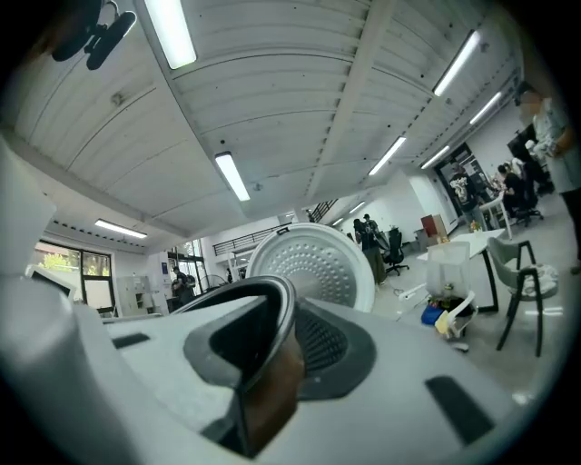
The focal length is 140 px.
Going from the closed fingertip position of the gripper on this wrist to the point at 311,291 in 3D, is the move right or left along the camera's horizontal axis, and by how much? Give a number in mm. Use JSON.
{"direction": "right", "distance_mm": 65}

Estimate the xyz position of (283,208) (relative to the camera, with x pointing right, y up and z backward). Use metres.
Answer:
(0.020, 0.696, -3.919)

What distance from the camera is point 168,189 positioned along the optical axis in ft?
6.001

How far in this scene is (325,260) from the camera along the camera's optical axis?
25.9 cm

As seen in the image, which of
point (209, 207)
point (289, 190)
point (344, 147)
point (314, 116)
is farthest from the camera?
point (289, 190)

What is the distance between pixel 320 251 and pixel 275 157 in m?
2.320

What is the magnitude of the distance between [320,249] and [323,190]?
157.61 inches

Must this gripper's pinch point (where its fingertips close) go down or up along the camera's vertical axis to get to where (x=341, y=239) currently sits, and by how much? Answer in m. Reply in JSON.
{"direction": "up", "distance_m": 0.040}

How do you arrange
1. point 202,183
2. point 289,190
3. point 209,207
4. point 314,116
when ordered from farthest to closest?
point 289,190 > point 209,207 > point 202,183 > point 314,116

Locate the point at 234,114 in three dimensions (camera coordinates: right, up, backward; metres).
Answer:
(-0.554, 1.353, -1.241)

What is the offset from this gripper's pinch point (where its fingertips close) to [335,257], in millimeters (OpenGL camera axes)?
(107, 5, -144)

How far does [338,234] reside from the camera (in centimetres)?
24.2

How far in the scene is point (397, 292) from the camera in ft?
6.320

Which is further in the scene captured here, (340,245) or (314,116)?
(314,116)

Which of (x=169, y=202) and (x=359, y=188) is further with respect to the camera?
(x=359, y=188)

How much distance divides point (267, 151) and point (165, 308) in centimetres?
517.8

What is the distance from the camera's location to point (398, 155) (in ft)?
9.433

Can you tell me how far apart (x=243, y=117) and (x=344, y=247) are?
1853mm

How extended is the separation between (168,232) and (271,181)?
2975 mm

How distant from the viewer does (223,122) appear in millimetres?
1277

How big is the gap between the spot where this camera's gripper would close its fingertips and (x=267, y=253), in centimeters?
19.8

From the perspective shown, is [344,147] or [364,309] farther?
[344,147]

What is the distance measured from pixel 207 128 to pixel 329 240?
6.174 ft

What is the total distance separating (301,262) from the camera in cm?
27.6

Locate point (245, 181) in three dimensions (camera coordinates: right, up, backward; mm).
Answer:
(-719, 989, -2502)

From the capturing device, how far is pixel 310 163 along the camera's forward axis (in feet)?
8.514

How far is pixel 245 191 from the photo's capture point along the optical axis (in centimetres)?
221.6
